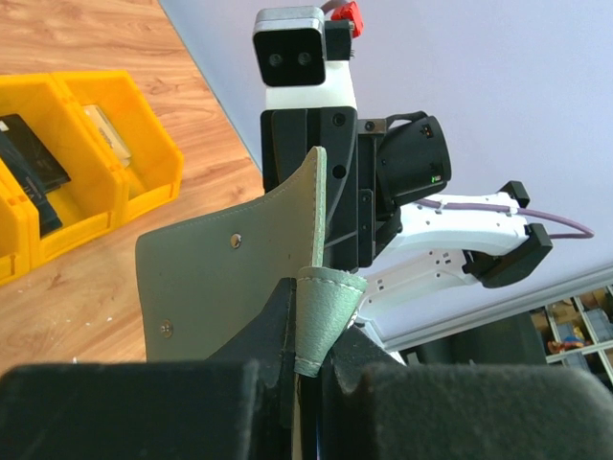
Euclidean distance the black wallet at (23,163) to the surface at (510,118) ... 781 millimeters.
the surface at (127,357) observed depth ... 474 millimeters.
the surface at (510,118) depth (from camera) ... 782 millimeters.
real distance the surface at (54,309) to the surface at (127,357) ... 97 millimeters.
